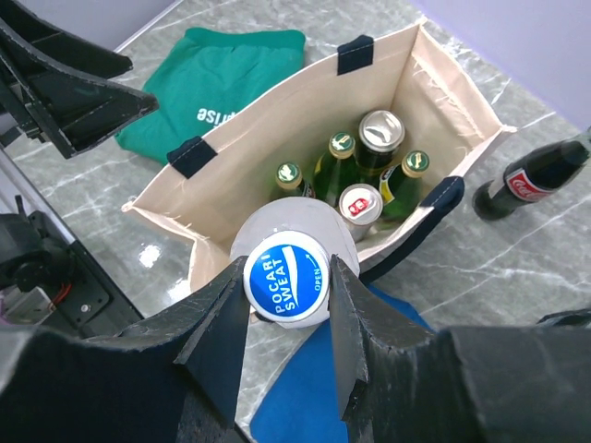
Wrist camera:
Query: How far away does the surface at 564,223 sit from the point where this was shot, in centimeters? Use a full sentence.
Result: In this image, the depth of the surface at 564,223 is roughly 55.9 centimeters.
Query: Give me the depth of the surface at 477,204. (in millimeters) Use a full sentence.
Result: The surface at 477,204 sits 556 millimeters from the camera.
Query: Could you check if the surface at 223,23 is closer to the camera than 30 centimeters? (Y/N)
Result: N
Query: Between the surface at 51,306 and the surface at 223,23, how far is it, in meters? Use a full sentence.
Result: The straight-line distance between the surface at 223,23 and the surface at 51,306 is 0.561 meters.
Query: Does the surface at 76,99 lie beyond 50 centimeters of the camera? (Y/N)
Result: N
